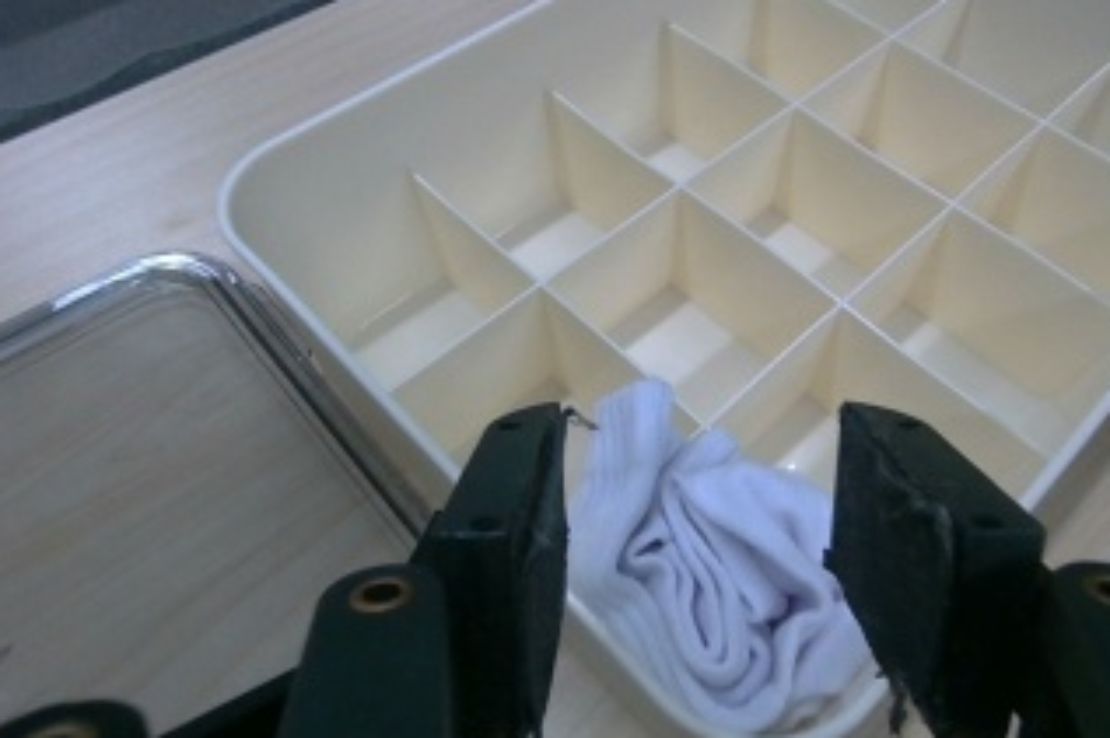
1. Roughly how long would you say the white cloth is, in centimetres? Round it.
about 7 centimeters
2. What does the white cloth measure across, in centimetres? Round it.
about 5 centimeters
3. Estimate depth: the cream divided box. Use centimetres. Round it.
about 28 centimeters
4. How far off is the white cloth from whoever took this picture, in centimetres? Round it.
about 16 centimeters
